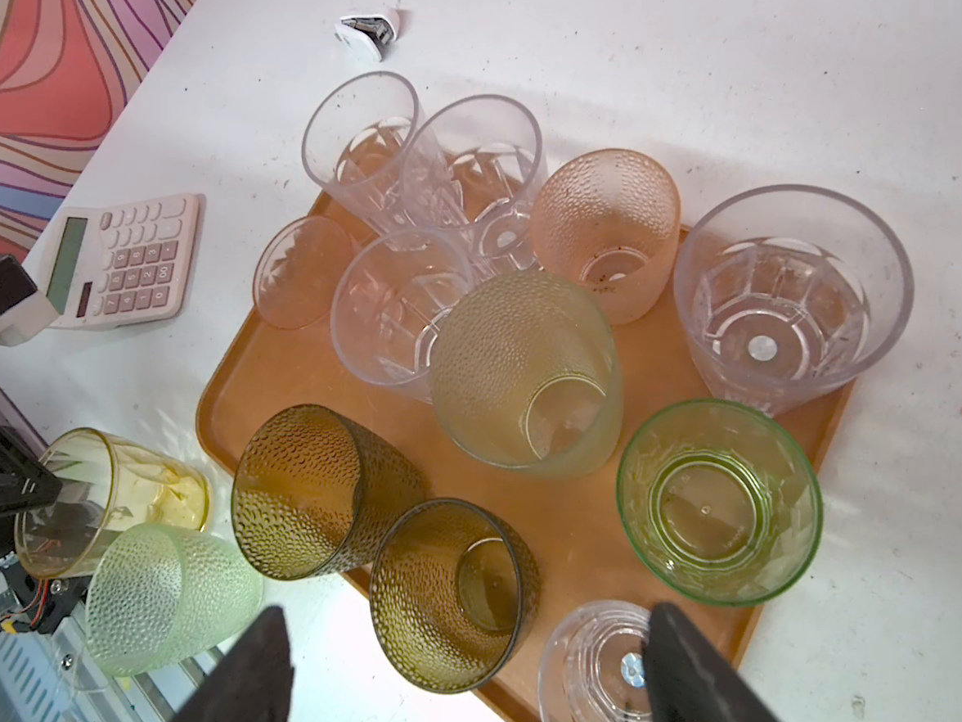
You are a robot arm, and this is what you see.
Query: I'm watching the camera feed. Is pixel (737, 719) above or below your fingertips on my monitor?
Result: below
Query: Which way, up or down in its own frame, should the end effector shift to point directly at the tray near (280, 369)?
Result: down
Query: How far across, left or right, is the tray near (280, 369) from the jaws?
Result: 0.130 metres left
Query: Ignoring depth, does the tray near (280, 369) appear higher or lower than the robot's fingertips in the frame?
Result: higher
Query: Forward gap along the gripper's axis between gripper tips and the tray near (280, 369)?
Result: 0.298 metres
